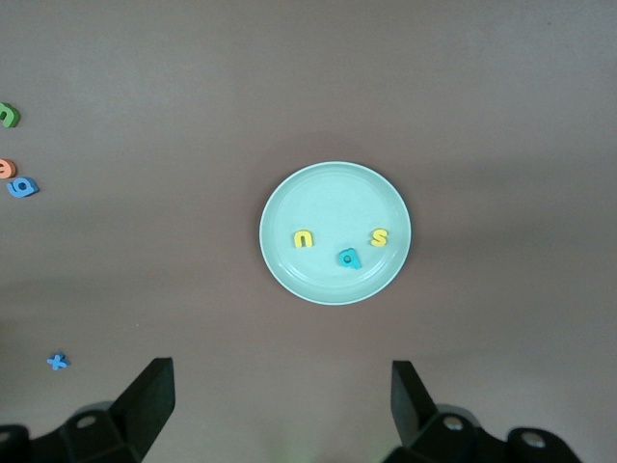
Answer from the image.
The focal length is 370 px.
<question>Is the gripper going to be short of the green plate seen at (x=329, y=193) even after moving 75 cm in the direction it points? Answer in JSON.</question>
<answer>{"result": false}</answer>
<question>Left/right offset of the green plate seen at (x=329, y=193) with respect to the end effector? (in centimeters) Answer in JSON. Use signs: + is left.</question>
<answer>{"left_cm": -3.8}</answer>
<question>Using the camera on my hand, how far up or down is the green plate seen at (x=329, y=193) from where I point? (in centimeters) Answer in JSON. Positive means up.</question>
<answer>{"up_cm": 7.3}</answer>
